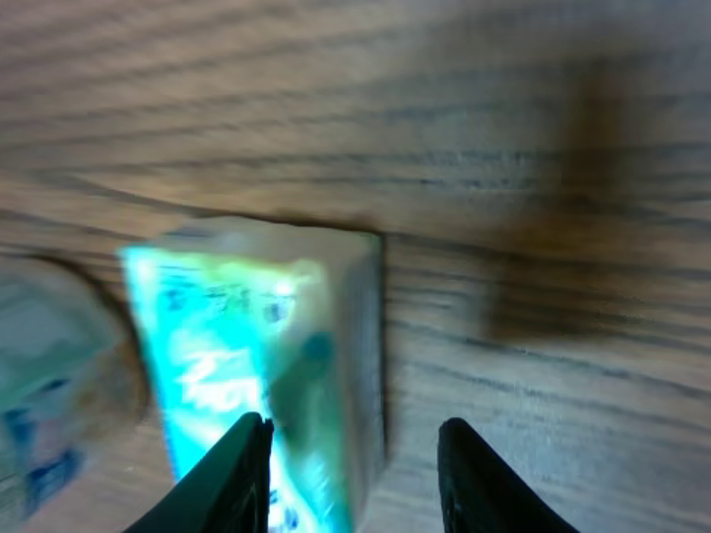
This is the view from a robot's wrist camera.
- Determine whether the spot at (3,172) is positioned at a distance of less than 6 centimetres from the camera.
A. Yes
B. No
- B
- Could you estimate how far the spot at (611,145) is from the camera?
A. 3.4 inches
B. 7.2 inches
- A
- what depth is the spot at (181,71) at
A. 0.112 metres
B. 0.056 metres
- A
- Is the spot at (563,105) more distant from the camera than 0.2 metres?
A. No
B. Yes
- A
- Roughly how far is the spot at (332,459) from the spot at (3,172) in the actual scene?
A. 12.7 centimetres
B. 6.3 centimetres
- A
